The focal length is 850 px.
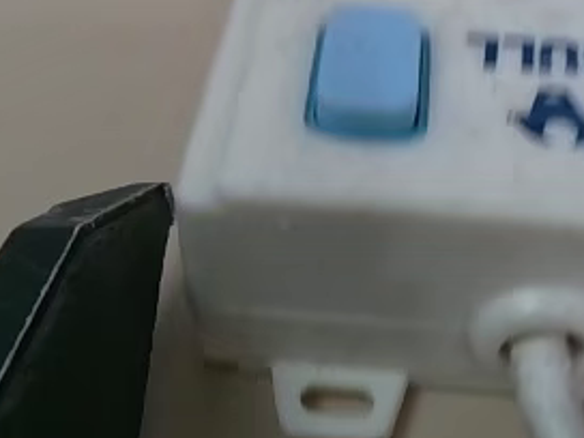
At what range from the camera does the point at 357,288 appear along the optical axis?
0.089 m

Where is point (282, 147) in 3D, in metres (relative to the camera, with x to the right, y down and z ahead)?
(-0.001, -0.007, 0.085)

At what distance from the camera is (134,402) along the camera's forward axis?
9.0cm

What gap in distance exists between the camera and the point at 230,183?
3.21 inches

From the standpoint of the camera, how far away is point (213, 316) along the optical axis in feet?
0.313

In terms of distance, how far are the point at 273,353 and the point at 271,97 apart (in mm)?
31

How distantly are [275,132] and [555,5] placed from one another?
40 mm

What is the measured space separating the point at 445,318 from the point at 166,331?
0.038 metres

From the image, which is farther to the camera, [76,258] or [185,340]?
[185,340]

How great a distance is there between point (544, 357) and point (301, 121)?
35 mm

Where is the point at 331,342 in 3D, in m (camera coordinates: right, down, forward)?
(0.005, 0.014, 0.097)

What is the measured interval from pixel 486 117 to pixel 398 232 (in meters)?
0.016

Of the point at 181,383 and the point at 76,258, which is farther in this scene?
the point at 181,383

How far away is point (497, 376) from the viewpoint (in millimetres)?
99

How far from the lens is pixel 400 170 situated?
0.271 feet

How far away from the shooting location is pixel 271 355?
10.3cm

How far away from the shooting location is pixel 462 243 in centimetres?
8.2

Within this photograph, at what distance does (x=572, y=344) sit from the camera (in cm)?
9.0

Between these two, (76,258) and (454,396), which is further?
(454,396)

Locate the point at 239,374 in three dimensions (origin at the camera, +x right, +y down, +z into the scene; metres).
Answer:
(-0.006, 0.019, 0.108)
